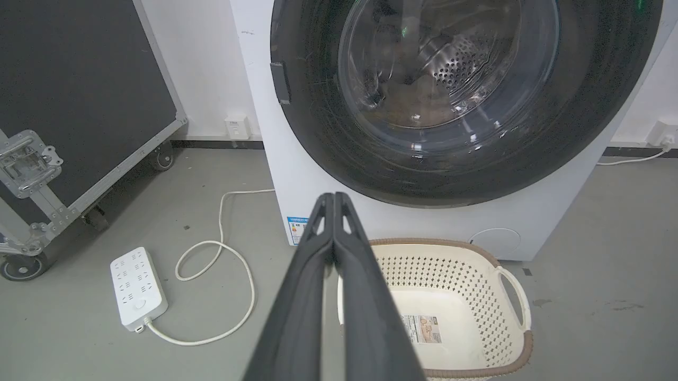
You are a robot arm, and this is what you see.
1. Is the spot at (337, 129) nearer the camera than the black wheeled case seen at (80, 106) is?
Yes
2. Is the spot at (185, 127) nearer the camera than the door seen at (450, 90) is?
No
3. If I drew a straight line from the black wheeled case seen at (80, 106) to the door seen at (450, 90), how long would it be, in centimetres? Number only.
95
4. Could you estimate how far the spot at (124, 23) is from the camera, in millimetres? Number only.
814
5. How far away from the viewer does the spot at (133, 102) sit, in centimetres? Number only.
87
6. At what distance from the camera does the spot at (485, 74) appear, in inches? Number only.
16
